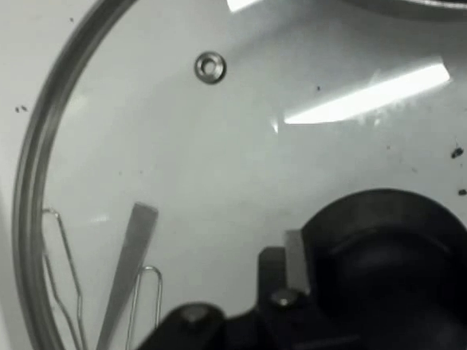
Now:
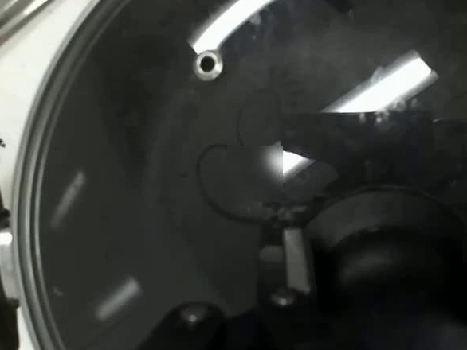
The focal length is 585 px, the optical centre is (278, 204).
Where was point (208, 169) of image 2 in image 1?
out of view
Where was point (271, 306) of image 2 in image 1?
on the gripper
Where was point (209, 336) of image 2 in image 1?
on the gripper
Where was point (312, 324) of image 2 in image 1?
on the gripper
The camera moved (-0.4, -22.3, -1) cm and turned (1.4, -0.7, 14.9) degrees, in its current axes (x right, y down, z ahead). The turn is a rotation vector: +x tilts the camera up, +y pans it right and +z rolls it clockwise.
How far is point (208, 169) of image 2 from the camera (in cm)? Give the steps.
Match in image 1: out of view, so can't triangulate
Estimated depth ~ 22.1 cm
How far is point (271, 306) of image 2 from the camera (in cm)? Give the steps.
Match in image 1: it moves with the camera, so can't triangulate
Estimated depth ~ 12.4 cm
